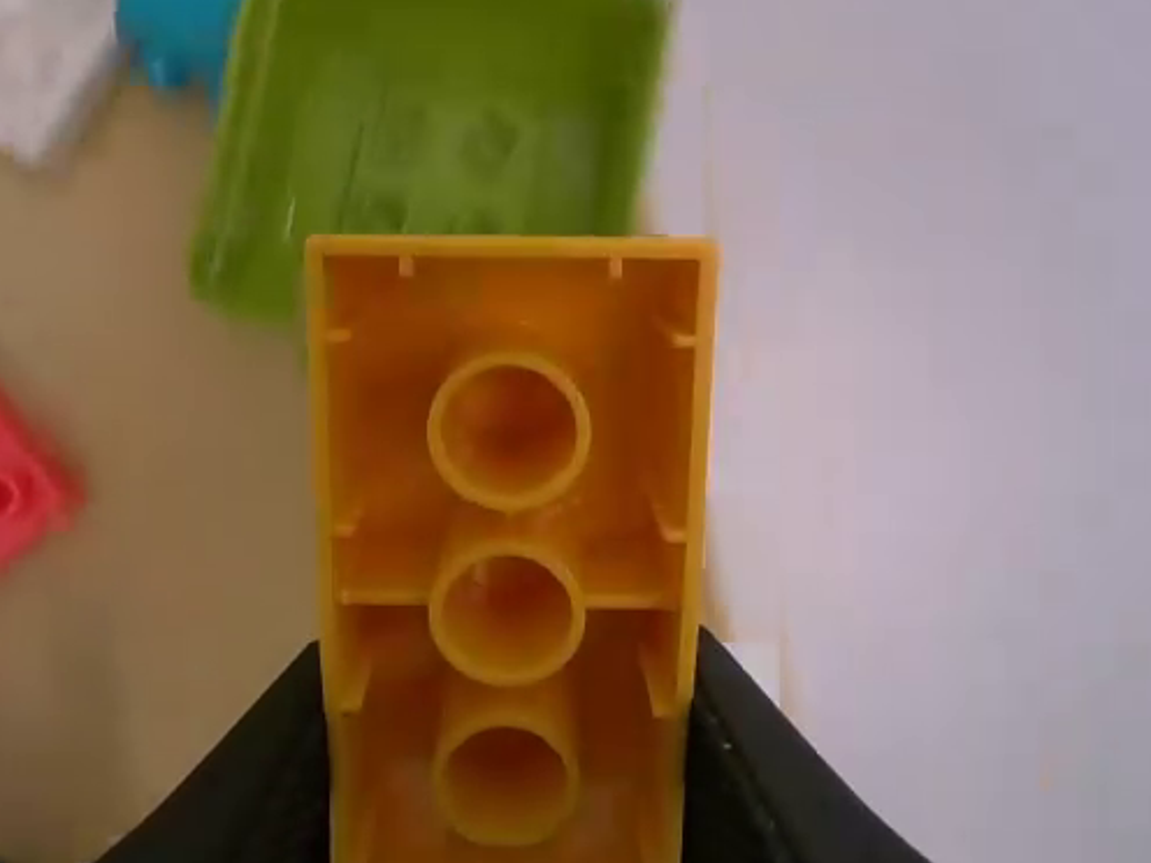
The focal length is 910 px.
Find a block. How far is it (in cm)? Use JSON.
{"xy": [511, 386], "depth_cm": 8.7}
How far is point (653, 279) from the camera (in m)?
0.082
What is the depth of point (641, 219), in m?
0.186
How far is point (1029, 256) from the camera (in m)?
0.187
